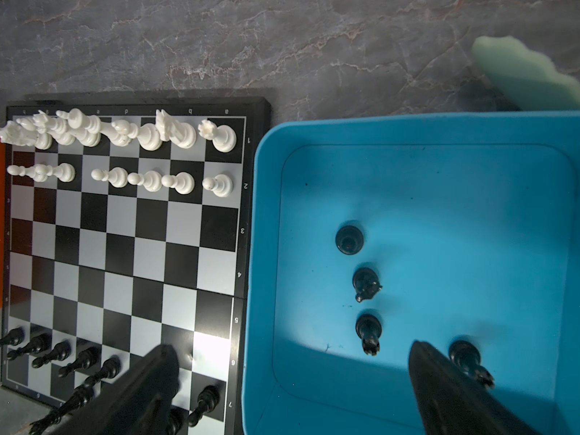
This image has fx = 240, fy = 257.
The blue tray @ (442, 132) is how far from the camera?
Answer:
It's roughly 0.133 m from the lens.
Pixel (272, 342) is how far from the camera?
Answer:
It's roughly 0.192 m from the lens.
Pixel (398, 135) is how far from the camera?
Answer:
It's roughly 0.144 m from the lens.
